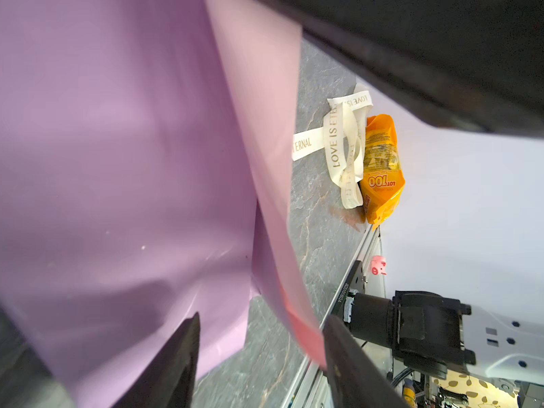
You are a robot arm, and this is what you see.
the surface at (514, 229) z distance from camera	49.4 cm
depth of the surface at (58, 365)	8.5 cm
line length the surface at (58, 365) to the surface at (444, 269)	70.9 cm
